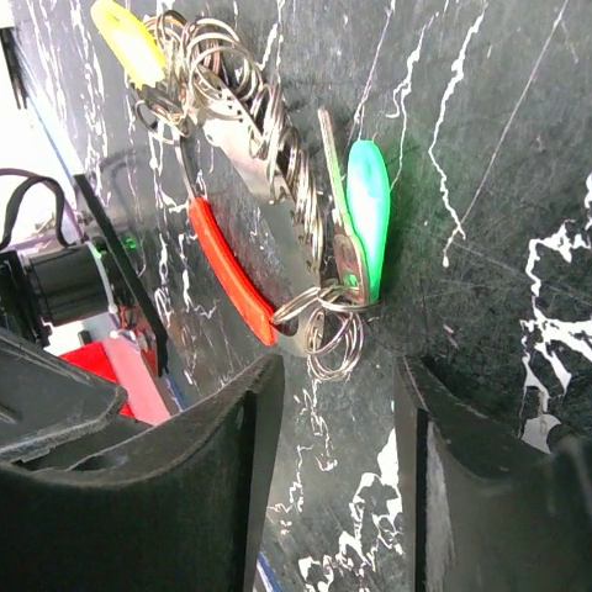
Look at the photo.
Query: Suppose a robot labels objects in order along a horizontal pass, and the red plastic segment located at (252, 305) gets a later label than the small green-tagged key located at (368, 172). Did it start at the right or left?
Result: right
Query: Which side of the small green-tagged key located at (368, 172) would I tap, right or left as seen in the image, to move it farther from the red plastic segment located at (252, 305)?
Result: left
